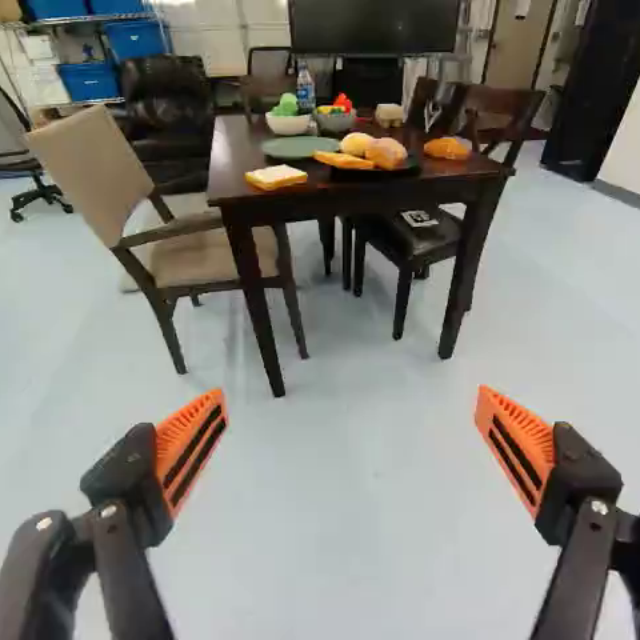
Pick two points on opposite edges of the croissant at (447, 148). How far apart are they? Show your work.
Actual size ≈ 13.2 cm
Opposite edges: (424, 148), (471, 148)
Size in the image = 471 - 424 = 47 px
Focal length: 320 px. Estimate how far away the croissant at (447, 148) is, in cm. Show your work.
Distance from the camera = focal length × actual size / size in the image = 320 × 13.2 / 47 = 89.9 cm
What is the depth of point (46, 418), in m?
1.081
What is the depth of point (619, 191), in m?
2.735
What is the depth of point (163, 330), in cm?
112.1
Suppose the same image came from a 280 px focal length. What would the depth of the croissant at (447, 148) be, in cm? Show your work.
Distance from the camera = focal length × actual size / size in the image = 280 × 13.2 / 47 = 78.6 cm
